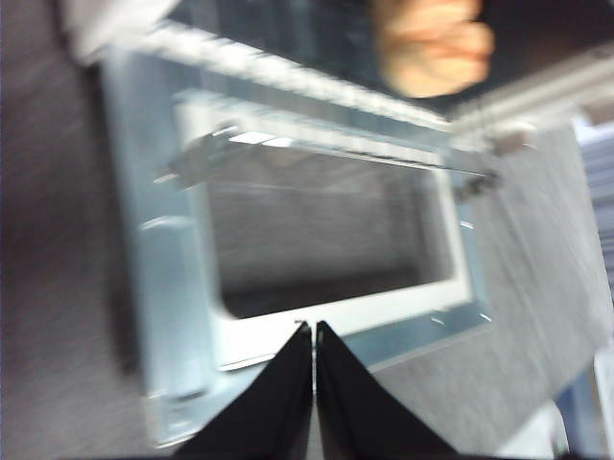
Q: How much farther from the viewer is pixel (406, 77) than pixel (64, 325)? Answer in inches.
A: Around 3.8 inches deeper.
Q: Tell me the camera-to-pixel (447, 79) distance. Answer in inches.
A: I'd say 10.8 inches.
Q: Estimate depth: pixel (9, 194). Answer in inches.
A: About 7.1 inches from the camera.
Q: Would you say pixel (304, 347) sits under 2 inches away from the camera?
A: No.
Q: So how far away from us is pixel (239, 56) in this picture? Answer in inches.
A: Somewhere near 9.5 inches.
